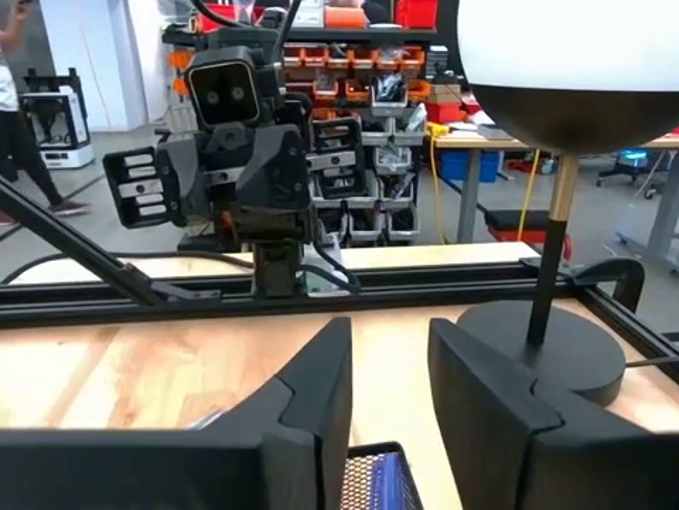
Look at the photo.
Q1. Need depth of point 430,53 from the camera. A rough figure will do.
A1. Point 430,53 sits about 7 feet away.

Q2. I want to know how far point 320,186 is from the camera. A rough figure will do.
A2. The depth is 1 foot.

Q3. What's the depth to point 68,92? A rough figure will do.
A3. Point 68,92 sits about 14 feet away.

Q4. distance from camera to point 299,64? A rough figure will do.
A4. Close to 6 feet.

